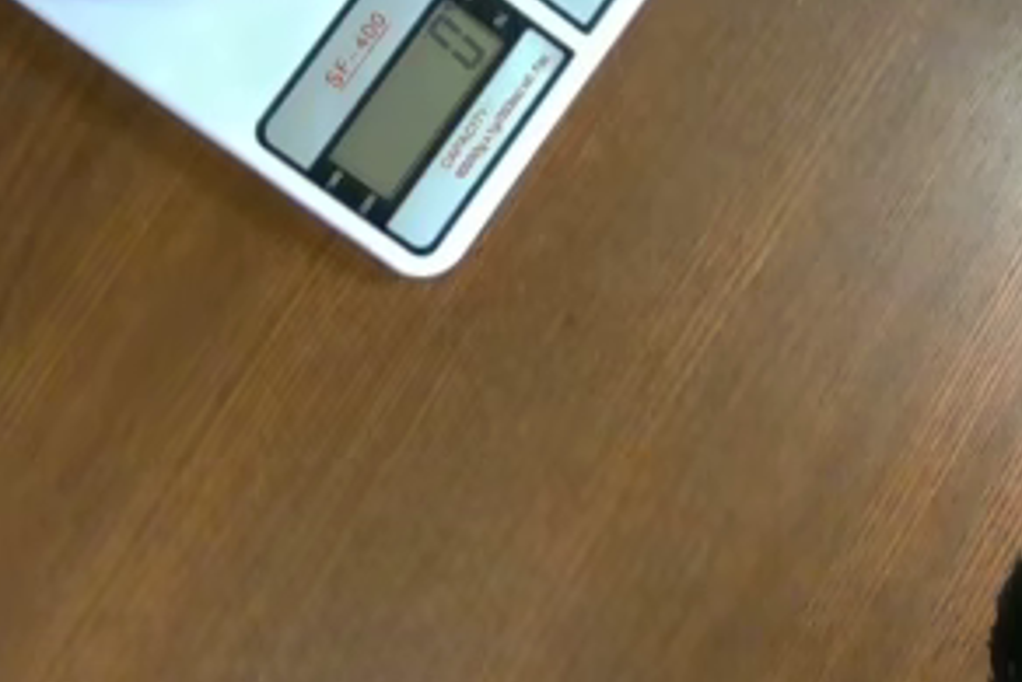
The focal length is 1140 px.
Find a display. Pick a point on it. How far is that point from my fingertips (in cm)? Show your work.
Where the fingertips would meet: pixel (472, 596), depth ≈ 9.5 cm
Display: pixel (449, 57), depth ≈ 29.8 cm
Ahead = object depth − fingertip depth = 29.8 − 9.5 = 20.3 cm
Right of the fingertips ≈ -0.8 cm
Down from the fingertips ≈ -6.9 cm
Distance = √(ahead² + right² + down²) = √(20.3² + (-0.8)² + (-6.9)²) = 21.5 cm
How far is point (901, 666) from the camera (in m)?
0.315
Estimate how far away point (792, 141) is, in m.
0.321
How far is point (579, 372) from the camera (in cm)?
31.4
